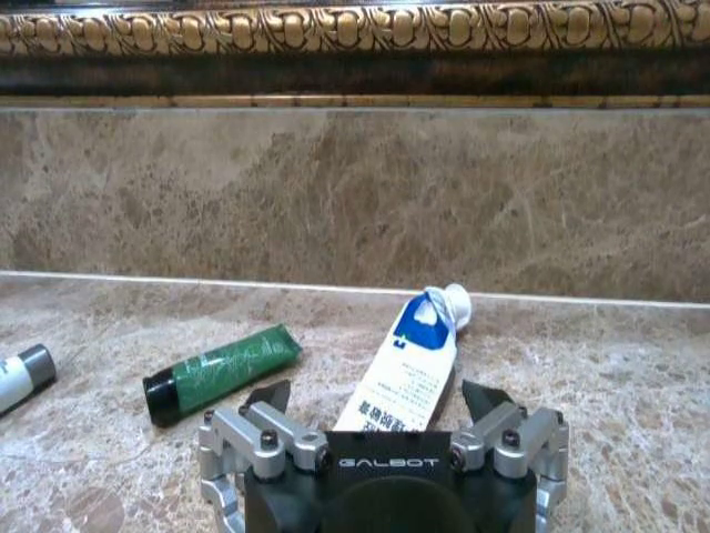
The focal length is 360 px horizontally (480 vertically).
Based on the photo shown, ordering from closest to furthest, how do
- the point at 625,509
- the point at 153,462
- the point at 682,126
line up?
1. the point at 625,509
2. the point at 153,462
3. the point at 682,126

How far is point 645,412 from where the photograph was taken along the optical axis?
0.224 metres

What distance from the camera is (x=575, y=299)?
30.8cm

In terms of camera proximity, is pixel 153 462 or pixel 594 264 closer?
pixel 153 462

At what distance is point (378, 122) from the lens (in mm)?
287

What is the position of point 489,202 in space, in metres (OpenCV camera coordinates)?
(0.108, -0.043, 0.295)

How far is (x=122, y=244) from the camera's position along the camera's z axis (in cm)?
34.9

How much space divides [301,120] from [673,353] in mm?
310

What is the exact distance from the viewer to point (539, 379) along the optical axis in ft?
0.810

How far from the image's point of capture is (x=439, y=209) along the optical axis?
302mm

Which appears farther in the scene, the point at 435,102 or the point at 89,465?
the point at 435,102

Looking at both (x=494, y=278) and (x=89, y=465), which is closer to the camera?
(x=89, y=465)

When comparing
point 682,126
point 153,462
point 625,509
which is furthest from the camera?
point 682,126

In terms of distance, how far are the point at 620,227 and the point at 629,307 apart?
2.15 inches

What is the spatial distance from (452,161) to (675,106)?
0.518 feet

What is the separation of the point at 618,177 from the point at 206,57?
0.325 metres

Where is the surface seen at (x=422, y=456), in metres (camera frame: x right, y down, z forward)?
(0.023, 0.048, 0.126)

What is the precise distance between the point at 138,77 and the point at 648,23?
376 millimetres

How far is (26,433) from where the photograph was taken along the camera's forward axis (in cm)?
22.8

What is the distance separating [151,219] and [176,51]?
12.0 cm

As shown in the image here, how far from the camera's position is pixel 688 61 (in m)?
0.244

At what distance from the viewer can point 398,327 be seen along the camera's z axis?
255mm

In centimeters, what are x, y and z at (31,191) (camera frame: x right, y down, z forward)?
(-31.0, -5.8, 34.2)
